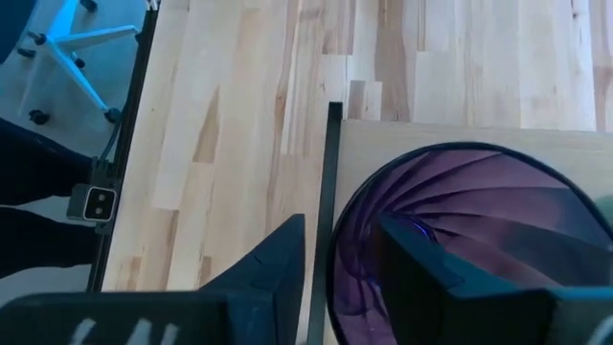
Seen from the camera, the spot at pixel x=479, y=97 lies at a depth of 41.0 cm.
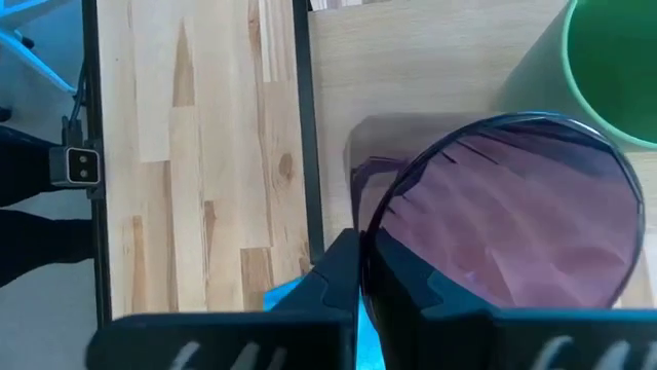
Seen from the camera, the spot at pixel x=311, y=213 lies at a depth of 25.0 cm.
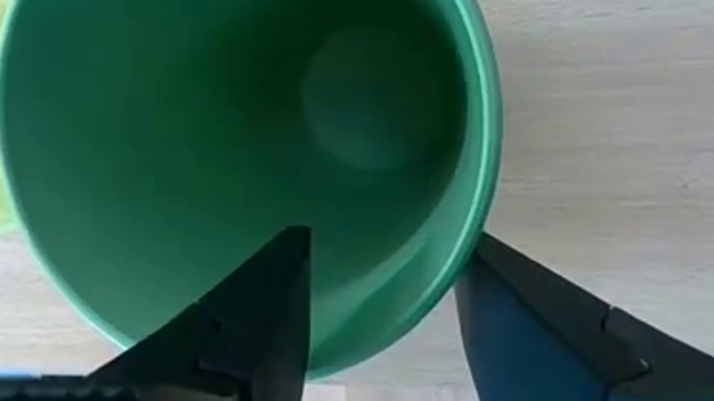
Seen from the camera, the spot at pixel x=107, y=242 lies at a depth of 11.5 cm.
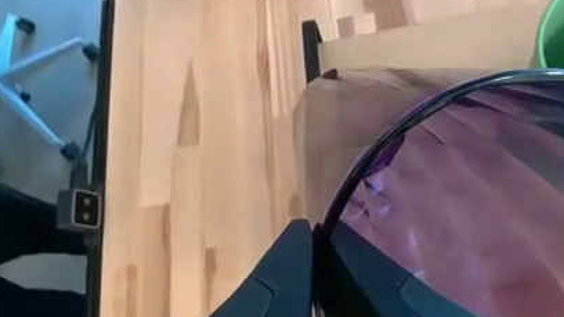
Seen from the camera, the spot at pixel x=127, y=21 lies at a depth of 63.8 cm.
